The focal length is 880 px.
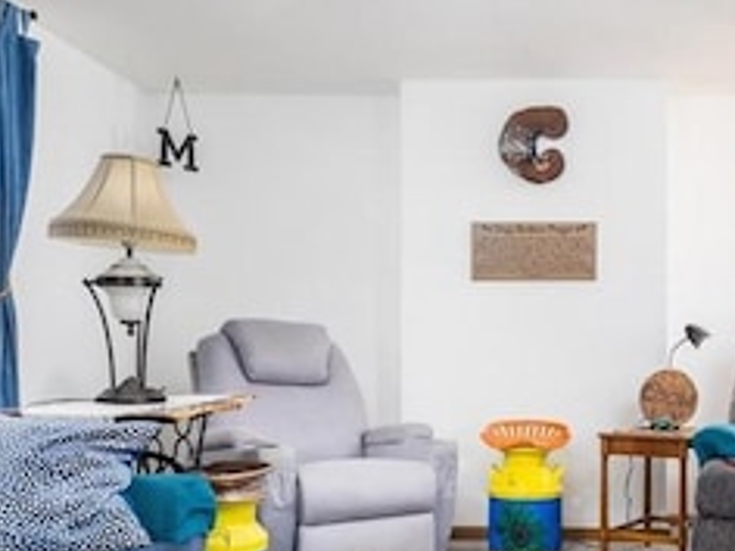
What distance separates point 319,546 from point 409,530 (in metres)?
0.36

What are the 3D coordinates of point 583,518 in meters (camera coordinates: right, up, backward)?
(1.05, -1.18, -4.05)

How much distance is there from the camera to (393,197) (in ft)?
15.3

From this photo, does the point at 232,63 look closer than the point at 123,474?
No

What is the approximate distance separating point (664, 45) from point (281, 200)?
82.4 inches

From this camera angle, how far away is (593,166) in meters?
4.16

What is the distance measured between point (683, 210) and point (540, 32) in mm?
1365

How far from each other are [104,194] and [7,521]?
4.57 ft

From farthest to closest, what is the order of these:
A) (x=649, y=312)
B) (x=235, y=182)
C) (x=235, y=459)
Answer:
1. (x=235, y=182)
2. (x=649, y=312)
3. (x=235, y=459)

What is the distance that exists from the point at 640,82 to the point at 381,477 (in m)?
2.26

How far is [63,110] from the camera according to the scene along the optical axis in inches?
162

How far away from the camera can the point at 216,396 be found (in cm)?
353

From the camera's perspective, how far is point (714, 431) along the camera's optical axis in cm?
321

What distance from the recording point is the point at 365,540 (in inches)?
129

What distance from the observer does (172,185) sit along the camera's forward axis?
4862 millimetres

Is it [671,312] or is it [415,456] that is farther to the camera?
[671,312]

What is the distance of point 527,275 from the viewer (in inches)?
164

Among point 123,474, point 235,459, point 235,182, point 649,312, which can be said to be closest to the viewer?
point 123,474

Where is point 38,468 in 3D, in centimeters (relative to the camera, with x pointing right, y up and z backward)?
(-71, -44, -209)

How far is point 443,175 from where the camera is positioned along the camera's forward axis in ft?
14.2

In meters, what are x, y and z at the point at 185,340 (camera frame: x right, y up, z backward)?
(-0.90, -0.36, -4.80)

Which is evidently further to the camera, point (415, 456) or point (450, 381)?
point (450, 381)

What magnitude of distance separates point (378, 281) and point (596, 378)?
1.26 metres
